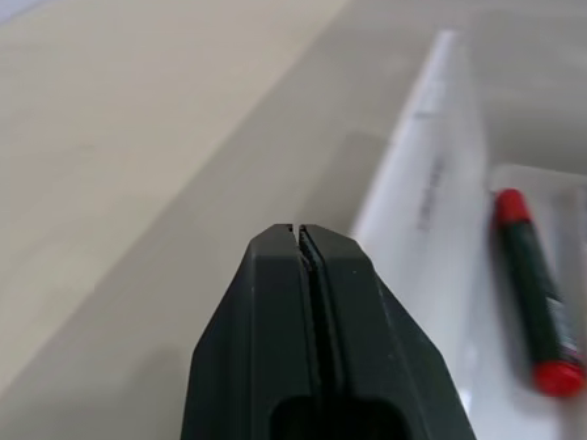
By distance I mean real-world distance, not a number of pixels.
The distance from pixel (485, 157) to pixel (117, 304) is 18.9 centimetres.
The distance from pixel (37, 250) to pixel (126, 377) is 9.5 centimetres.
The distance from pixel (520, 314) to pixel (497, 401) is 3.6 centimetres.
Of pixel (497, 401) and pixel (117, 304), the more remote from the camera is pixel (117, 304).
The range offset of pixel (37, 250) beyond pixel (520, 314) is 4.3 centimetres.
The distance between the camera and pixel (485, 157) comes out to 26.2 centimetres.
